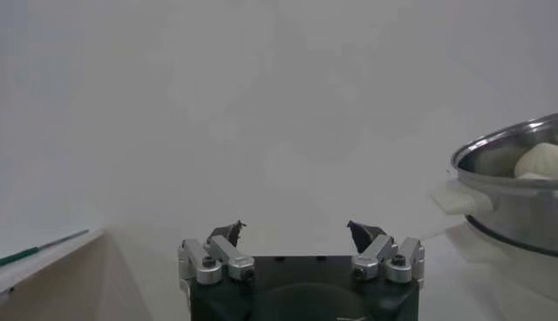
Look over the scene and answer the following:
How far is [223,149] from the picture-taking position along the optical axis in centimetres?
59.8

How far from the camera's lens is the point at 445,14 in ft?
1.793

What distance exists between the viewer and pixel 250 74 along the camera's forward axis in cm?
57.1

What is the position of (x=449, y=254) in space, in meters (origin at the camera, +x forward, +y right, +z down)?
(0.556, 0.330, 0.180)

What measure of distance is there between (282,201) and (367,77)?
309 mm

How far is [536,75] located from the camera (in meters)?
0.561

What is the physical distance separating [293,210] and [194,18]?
435 millimetres

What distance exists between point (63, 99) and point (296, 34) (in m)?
0.487

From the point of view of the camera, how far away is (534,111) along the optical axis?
582mm

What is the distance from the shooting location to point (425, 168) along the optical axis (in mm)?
609

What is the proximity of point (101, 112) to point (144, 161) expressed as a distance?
0.130 m

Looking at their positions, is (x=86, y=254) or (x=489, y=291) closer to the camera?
(x=489, y=291)

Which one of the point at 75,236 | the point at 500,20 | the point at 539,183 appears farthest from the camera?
the point at 75,236

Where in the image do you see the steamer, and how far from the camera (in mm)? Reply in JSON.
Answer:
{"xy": [510, 196], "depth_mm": 285}

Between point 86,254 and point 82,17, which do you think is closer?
point 82,17

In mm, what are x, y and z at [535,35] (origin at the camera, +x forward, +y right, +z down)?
(545, 489, -242)

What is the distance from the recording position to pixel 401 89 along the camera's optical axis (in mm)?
577

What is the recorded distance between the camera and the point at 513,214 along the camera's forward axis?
0.950 ft
